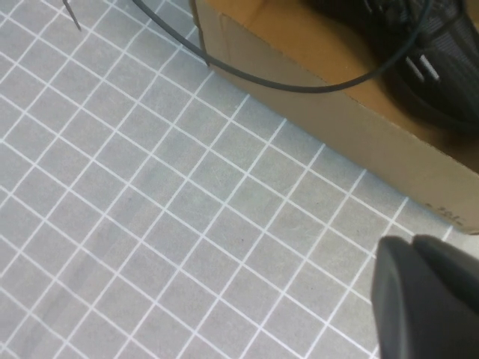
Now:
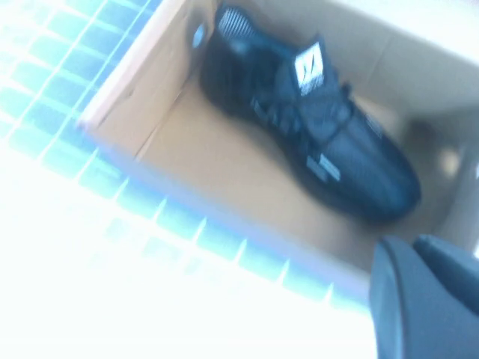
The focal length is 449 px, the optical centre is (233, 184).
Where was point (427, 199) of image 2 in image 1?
out of view
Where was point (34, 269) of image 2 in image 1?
[120, 143]
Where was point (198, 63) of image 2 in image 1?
out of view
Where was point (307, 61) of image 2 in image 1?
out of view
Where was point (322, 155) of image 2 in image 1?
[423, 52]
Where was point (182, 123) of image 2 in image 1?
[273, 17]
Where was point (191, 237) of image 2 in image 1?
[273, 130]
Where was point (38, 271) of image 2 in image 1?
[124, 145]
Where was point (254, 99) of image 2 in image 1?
out of view
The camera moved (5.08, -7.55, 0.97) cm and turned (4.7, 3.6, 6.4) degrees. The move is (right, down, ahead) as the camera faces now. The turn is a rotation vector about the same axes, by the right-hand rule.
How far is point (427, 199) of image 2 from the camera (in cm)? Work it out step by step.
In image 1: out of view, so can't triangulate
Estimated depth ≈ 46.5 cm
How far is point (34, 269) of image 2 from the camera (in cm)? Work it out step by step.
In image 1: (120, 143)
Lens distortion: small
Corrected for the turn = (120, 143) rotated by (-4.7, -3.6, -6.4) degrees = (88, 194)
Shift in y = 194 - 269 = -75 px
Pixels from centre = 194 - 184 = 10 px
Depth = (focal length · move down - pixels from centre · move ahead) / shift = (449 · (-7.55) - 10 · 0.97) / (-75) = (-3389.95 - 9.7) / (-75) = -3399.65 / (-75) = 45.3 cm
